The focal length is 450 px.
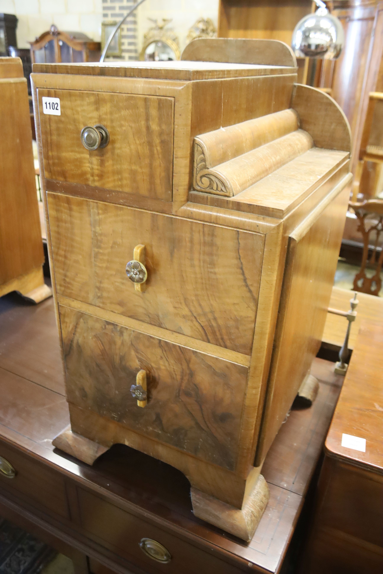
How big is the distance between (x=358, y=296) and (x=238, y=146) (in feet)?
4.32

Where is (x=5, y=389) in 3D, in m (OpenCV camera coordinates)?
(-0.54, 0.30, 1.31)

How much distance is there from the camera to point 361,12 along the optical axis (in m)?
3.80

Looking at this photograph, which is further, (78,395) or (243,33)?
(243,33)

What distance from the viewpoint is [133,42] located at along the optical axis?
4723 mm

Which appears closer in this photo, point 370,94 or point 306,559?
point 306,559

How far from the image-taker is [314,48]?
2.04 m

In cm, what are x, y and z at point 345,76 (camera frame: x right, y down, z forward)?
(140, -191, 407)

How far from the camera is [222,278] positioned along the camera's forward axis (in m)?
0.70

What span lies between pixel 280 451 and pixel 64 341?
0.61m

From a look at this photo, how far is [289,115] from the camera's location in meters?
1.01

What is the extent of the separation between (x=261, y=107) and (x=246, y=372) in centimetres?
52

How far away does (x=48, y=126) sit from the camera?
77 centimetres

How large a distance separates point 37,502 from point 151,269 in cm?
83

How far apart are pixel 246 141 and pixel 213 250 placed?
0.74 feet

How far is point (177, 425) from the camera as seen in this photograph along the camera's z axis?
873 mm

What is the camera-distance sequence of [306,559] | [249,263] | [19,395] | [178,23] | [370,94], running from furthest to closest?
[178,23]
[370,94]
[19,395]
[306,559]
[249,263]

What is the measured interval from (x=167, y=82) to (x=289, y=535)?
2.91ft

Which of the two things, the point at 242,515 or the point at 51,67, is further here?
the point at 242,515

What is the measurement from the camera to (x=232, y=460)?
32.8 inches

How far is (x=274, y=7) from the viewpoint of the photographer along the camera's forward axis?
141 inches

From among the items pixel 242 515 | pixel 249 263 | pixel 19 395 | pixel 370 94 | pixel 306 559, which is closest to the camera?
pixel 249 263

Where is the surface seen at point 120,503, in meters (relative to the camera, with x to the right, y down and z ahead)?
(-0.16, 0.48, 0.99)
